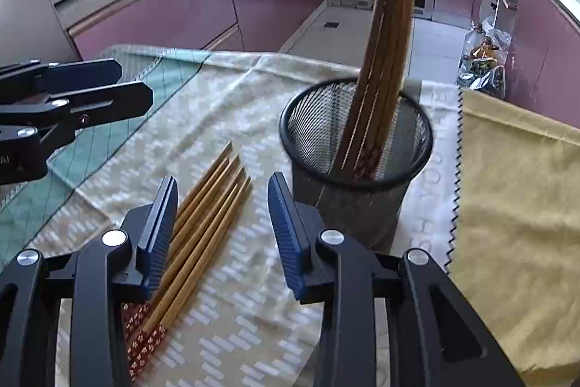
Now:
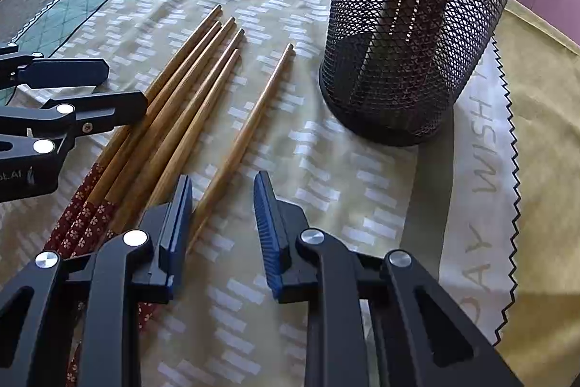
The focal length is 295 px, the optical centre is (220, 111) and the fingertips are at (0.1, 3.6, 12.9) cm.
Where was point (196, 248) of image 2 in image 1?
[191, 313]
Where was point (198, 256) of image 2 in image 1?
[196, 320]
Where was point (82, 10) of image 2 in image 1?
[124, 127]
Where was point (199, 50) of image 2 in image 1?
[212, 181]
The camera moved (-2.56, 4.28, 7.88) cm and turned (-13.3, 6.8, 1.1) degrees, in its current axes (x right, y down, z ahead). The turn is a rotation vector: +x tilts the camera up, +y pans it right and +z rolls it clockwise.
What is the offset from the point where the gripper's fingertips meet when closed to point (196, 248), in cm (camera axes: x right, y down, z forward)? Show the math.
Match in image 1: (191, 313)
Lens distortion: too large to triangulate
Depth: about 11.6 cm
Right of the camera: about -1.0 cm
Down from the camera: about 5.9 cm
From the fingertips = (right, down, depth) - fingertips = (-1.0, 5.9, 11.6) - (0.1, 3.6, 12.9) = (-1.1, 2.3, -1.3) cm
Between the fingers? no
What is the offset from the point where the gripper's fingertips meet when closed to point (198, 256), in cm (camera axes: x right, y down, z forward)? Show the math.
Match in image 1: (196, 320)
Lens distortion: noticeable, but triangulation still works here
Corrected for the turn = (196, 320) rotated by (13.3, -6.8, -1.1) degrees = (168, 233)
Parallax in x = 168 - 198 = -30 px
Pixels from centre = 168 - 220 = -52 px
Depth = (focal length * move right - pixels from centre * move ahead) / parallax = (295 * (-2.56) - (-52) * 7.88) / (-30) = (-755.2 - (-409.76)) / (-30) = -345.44 / (-30) = 11.5 cm
Right of the camera: about -0.9 cm
Down from the camera: about 6.2 cm
From the fingertips = (right, down, depth) - fingertips = (-0.9, 6.2, 11.5) - (0.1, 3.6, 12.9) = (-1.0, 2.6, -1.4) cm
Between the fingers? no
